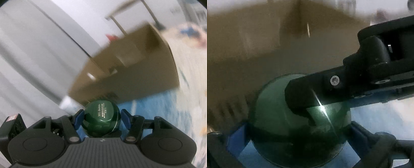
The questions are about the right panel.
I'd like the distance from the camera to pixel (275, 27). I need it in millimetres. 394 millimetres
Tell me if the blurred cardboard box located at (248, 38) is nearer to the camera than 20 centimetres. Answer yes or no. no
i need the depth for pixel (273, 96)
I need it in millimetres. 125 millimetres
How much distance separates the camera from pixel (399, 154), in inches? 3.3 inches
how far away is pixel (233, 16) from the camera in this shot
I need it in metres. 0.336 metres
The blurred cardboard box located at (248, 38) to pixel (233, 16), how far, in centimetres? 5.9 centimetres
